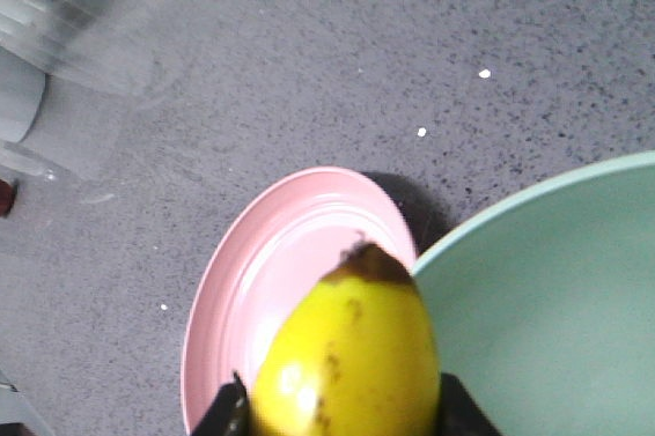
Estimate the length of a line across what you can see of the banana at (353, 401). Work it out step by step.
Real size ≈ 3.1 cm
Edge pixels: (251, 395), (436, 407)
Size in the image = √((436 - 251)² + (407 - 395)²) = 185 px
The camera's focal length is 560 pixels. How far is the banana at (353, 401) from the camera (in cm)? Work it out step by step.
Distance = focal length × real size / size in the image = 560 × 3.1 / 185 = 9.4 cm
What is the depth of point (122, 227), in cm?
59.6
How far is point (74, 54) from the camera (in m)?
0.960
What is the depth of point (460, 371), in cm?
20.5
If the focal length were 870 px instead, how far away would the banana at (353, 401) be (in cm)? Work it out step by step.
Distance = focal length × real size / size in the image = 870 × 3.1 / 185 = 14.6 cm
